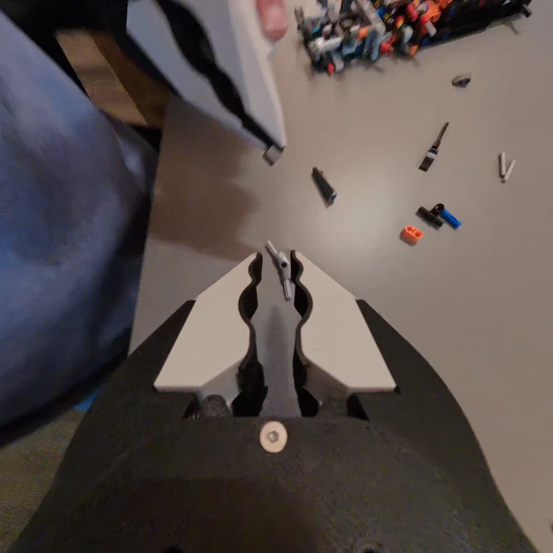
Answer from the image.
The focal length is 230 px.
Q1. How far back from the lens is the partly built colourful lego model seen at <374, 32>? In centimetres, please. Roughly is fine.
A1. 24 centimetres

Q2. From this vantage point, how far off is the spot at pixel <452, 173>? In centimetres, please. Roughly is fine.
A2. 22 centimetres

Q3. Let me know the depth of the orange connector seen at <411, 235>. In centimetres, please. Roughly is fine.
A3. 20 centimetres

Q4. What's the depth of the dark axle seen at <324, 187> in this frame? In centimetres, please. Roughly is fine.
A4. 21 centimetres

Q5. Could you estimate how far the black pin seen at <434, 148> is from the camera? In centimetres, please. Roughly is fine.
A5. 22 centimetres

